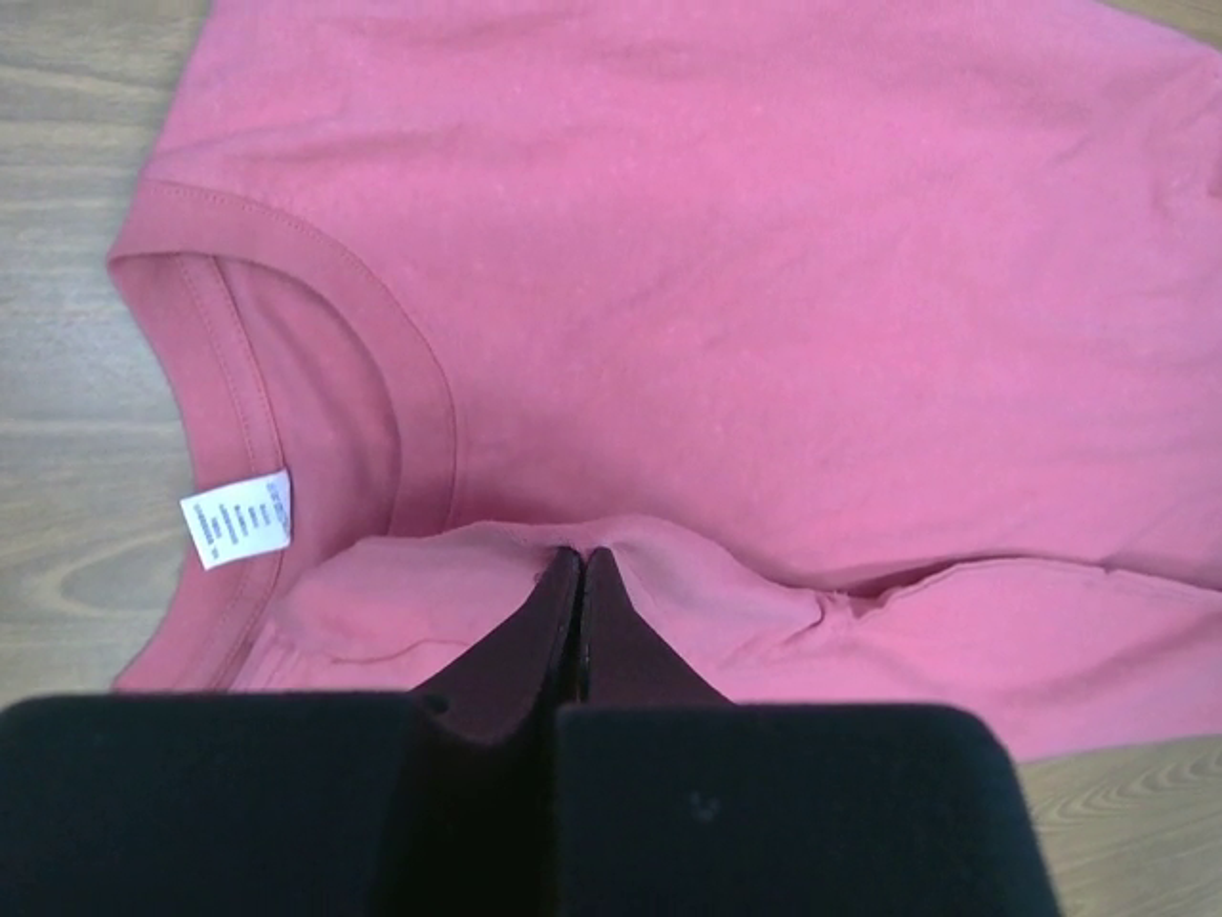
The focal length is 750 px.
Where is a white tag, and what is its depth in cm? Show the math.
Pixel: (239, 520)
Opposite edges: (233, 483), (252, 555)
Size in pixels = √((252 - 233)² + (555 - 483)²) = 74 px
Real size ≈ 2.5 cm
Distance = focal length × real size / size in pixels = 750 × 2.5 / 74 = 25.3 cm
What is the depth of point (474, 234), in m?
0.263
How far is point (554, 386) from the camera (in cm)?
28.3
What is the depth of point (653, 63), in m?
0.271
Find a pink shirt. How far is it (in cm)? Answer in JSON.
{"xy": [812, 304], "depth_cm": 31.1}
